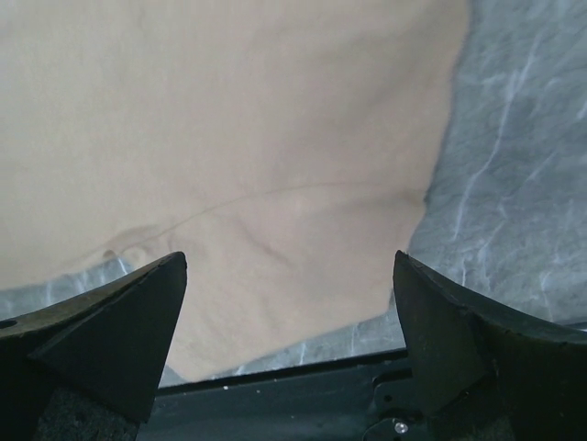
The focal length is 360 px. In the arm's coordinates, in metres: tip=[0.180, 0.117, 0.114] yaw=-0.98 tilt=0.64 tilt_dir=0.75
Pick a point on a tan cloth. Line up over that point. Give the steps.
Tan cloth: at (258, 137)
Where the gripper would land: (312, 208)
Gap right in the picture ~ -0.037 m
Gap up in the picture ~ 0.048 m
Picture right, in the arm's axes = (cos(yaw), sin(yaw)) = (cos(-0.98), sin(-0.98)) = (0.557, -0.830)
Picture up, in the arm's axes = (-sin(yaw), cos(yaw)) = (0.830, 0.557)
Move = gap right * picture right + gap up * picture up = -0.037 * (0.557, -0.830) + 0.048 * (0.830, 0.557) = (0.019, 0.057) m
Target = tip + move = (0.180, 0.117) + (0.019, 0.057) = (0.199, 0.174) m
Distance to move = sqrt(0.019**2 + 0.057**2) = 0.060 m
Lined up before moving (within 0.02 m)? 0.060 >= 0.02, so no
